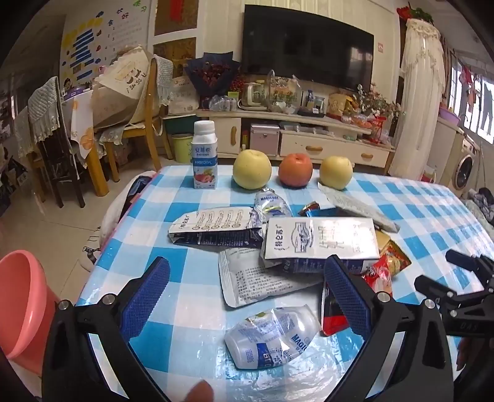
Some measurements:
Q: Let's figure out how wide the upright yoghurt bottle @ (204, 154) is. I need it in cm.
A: Best guess: 4.9 centimeters.
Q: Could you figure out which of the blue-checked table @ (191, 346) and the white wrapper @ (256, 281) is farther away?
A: The white wrapper is more distant.
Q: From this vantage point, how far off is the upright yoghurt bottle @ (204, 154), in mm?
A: Roughly 341 millimeters.
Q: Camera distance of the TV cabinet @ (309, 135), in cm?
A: Somewhere near 133.7 centimeters.
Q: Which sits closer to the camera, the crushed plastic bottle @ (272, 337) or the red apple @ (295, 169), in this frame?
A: It's the crushed plastic bottle.
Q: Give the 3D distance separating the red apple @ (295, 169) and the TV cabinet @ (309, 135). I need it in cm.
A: 112.4 centimeters or so.
